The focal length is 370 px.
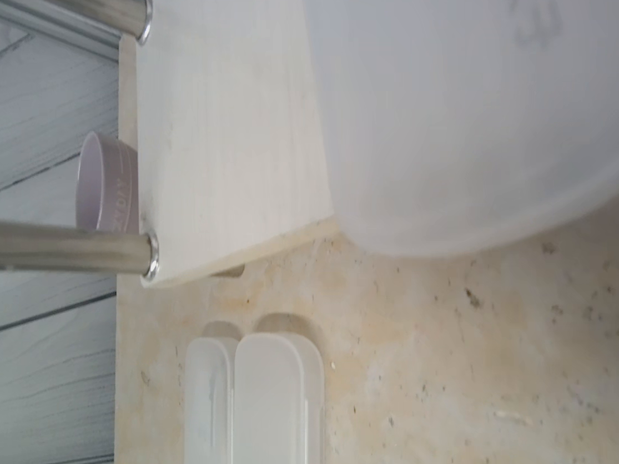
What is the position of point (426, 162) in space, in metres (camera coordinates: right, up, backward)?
(0.032, 0.017, -0.100)

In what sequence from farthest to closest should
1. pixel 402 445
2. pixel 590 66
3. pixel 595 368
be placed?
pixel 402 445, pixel 595 368, pixel 590 66

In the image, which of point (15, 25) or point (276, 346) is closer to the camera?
point (276, 346)

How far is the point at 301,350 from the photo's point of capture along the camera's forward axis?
0.701 feet

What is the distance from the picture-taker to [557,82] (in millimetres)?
76

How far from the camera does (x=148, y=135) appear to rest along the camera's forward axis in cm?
27.4

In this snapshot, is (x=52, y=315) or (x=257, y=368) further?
(x=52, y=315)

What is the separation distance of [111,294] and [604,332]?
25.04 inches

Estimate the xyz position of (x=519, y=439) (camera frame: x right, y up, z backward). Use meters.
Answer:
(0.079, -0.072, -0.128)

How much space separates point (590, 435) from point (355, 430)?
4.28 inches

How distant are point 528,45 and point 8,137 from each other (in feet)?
2.12

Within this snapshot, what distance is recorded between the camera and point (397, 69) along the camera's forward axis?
0.11m

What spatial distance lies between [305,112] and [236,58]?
65 millimetres

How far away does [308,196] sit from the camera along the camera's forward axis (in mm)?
138

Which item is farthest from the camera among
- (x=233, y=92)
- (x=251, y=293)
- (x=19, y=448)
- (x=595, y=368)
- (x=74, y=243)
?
(x=19, y=448)

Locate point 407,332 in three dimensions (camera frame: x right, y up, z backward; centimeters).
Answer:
(4.7, -4.5, -17.0)

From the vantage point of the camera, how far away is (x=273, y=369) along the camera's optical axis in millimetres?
229

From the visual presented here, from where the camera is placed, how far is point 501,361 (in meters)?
0.14

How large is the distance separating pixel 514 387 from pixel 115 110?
2.131 feet

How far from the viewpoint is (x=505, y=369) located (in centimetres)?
13.5

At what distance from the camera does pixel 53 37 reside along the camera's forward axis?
22.58 inches

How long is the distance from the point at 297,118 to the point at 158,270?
0.15 meters

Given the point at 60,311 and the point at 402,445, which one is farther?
the point at 60,311
